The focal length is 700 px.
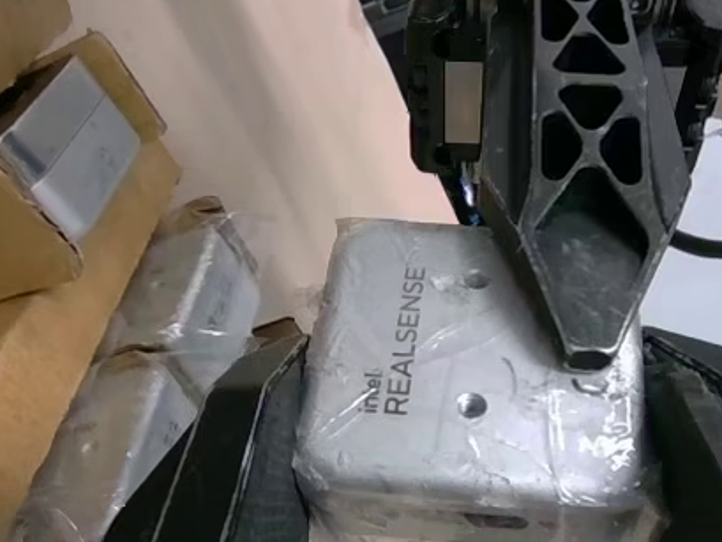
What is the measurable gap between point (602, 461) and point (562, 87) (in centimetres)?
5.0

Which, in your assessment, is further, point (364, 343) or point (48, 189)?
point (48, 189)

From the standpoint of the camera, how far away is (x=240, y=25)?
1.146ft

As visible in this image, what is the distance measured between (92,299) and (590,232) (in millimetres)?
102

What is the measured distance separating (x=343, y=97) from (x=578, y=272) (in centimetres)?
40.9

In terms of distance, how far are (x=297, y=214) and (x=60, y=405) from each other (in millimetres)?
224

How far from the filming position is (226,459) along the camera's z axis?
69 millimetres

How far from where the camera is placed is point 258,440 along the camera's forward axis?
7.2cm

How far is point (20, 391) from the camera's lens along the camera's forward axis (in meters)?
0.12

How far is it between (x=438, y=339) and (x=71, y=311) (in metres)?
0.08

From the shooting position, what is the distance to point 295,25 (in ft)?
1.39

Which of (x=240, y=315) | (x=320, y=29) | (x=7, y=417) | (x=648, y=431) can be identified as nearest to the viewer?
(x=648, y=431)

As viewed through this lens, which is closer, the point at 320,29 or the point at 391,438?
the point at 391,438

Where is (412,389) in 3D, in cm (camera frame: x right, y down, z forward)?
(0.6, 1.4, 8.4)

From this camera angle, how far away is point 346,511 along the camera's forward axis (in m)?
0.08

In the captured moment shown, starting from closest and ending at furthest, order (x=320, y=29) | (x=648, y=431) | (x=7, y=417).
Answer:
(x=648, y=431) → (x=7, y=417) → (x=320, y=29)

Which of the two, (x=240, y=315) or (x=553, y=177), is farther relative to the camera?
(x=240, y=315)

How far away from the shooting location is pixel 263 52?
1.201 feet

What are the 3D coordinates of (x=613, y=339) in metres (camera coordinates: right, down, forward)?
(0.030, 0.008, 0.080)

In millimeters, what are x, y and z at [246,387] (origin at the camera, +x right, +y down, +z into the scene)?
(-13, 13, 81)

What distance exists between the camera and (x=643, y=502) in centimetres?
7.3

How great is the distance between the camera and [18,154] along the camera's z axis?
122 millimetres

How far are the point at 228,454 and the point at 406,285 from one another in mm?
36
